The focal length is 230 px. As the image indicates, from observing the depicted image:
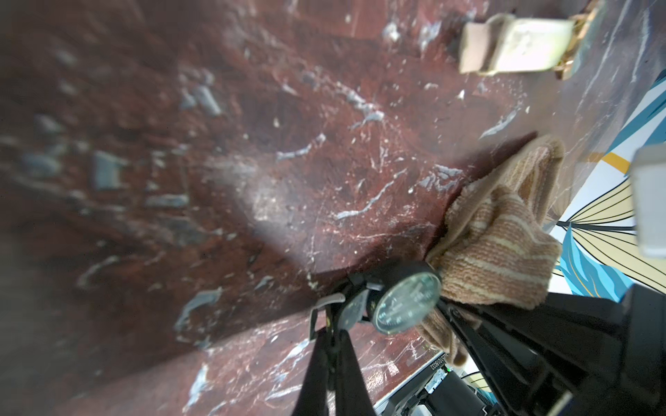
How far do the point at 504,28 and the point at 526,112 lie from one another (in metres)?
0.082

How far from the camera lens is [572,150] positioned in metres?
0.238

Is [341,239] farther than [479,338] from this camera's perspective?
No

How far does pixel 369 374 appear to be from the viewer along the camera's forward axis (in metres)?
0.201

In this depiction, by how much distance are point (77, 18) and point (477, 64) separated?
104mm

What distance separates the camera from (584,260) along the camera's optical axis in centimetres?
43.2

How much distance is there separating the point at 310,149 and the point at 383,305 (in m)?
0.074

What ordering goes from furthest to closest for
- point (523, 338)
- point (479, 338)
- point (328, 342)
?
point (479, 338) > point (523, 338) > point (328, 342)

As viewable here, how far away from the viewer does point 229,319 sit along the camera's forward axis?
8.2 cm

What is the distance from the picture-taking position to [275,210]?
0.237 ft

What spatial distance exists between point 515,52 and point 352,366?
0.373 feet

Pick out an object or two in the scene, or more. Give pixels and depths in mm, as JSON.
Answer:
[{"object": "marble worktop", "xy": [252, 144], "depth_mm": 59}]

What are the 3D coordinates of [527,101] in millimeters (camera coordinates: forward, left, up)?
(134, -112, 57)

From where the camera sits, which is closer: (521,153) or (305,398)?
(305,398)

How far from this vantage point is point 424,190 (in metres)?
0.115

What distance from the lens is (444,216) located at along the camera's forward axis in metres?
0.141

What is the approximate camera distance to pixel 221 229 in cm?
6.5

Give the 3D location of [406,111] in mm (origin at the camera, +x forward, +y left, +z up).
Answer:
(84, -27, 32)
